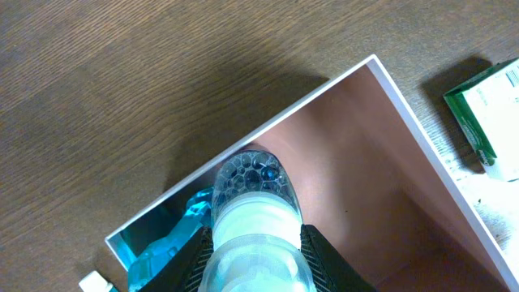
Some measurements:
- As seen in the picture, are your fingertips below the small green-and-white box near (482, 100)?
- Yes.
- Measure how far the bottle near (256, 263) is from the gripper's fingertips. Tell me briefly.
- 16 millimeters in a straight line.
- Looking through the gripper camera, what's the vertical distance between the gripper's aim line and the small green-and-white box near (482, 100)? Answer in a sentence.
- The small green-and-white box is 14 millimeters up.
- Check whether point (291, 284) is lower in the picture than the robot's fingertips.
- Yes.
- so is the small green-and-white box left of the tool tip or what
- No.
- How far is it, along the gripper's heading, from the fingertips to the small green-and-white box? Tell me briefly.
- 131 millimeters more.
